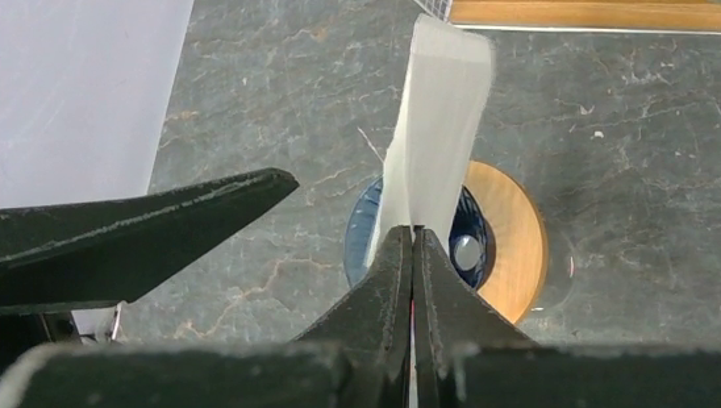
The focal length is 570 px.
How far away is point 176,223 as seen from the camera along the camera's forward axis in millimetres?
158

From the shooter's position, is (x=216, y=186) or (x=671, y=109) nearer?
(x=216, y=186)

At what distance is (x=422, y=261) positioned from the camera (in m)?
0.117

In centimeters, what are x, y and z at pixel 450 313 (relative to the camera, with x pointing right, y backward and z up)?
(1.4, -8.9, -1.7)

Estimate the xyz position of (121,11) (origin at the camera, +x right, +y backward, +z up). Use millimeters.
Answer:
(-330, -813, 270)

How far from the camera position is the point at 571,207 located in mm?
462

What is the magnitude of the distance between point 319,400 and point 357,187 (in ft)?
1.864

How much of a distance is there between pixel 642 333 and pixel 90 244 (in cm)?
40.2

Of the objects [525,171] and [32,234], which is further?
[525,171]

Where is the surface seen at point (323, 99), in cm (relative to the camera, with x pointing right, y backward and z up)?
(-4.1, -64.9, 12.0)

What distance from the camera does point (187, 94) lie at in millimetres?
801

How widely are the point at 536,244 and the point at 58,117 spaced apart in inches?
27.09

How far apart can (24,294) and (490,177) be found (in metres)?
0.267

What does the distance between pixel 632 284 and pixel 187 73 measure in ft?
2.097

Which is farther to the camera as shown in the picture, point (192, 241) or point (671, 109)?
point (671, 109)

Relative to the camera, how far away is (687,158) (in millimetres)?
412

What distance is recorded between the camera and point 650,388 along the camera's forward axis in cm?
3.2

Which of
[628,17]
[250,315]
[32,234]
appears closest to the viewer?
[32,234]

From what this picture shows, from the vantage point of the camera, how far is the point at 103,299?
171 millimetres

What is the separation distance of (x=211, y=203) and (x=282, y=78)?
55.8 cm

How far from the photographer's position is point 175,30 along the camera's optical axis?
2.897 ft

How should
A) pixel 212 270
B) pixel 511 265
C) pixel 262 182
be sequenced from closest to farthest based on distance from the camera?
pixel 262 182
pixel 511 265
pixel 212 270

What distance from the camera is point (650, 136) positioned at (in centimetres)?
43.1
